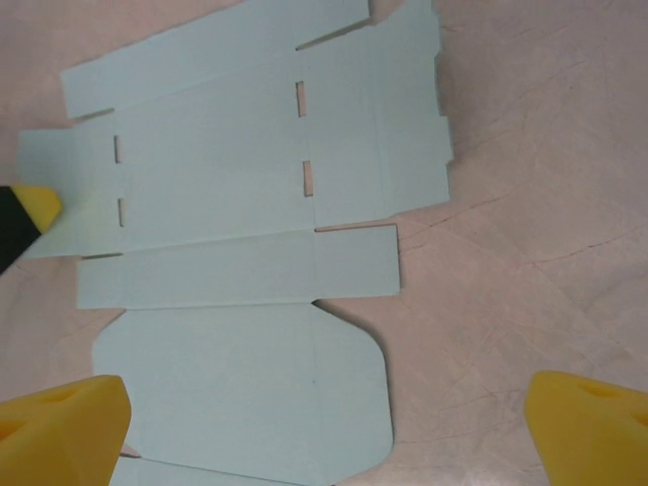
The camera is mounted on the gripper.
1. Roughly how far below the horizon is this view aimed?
67 deg.
